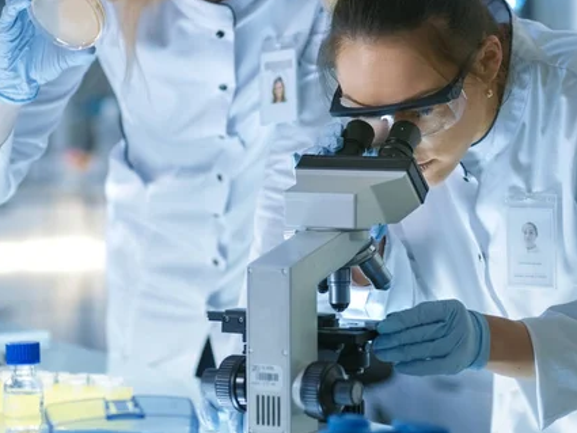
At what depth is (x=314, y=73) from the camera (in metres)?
2.40

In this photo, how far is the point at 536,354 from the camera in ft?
5.30

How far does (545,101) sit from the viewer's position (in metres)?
1.82

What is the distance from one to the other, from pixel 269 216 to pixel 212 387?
2.80ft

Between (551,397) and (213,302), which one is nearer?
(551,397)

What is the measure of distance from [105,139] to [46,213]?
25.2 inches

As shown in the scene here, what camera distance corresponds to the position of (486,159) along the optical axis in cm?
193

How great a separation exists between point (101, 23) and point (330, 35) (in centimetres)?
49

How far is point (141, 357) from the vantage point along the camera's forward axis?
2823 mm

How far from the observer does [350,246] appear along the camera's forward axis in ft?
4.64

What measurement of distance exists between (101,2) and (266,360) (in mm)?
1009

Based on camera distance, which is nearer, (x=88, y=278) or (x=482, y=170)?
(x=482, y=170)

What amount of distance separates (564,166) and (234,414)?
65cm

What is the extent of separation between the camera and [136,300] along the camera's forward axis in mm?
2866

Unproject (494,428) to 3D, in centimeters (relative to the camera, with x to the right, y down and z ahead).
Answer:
(38, 39, 209)

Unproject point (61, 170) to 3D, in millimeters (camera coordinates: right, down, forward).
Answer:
(-1531, -312, 7764)

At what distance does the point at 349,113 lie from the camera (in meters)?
1.62

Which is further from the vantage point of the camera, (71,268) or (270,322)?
(71,268)

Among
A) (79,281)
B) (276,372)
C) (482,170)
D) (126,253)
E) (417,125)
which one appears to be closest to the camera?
(276,372)

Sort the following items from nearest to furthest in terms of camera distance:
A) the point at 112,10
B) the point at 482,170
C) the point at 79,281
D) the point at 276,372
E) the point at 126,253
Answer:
the point at 276,372, the point at 482,170, the point at 112,10, the point at 126,253, the point at 79,281

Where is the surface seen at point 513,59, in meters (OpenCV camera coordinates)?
(0.37, -0.26, 1.85)

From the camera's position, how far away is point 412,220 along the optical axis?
6.81ft

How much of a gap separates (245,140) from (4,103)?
0.56 m
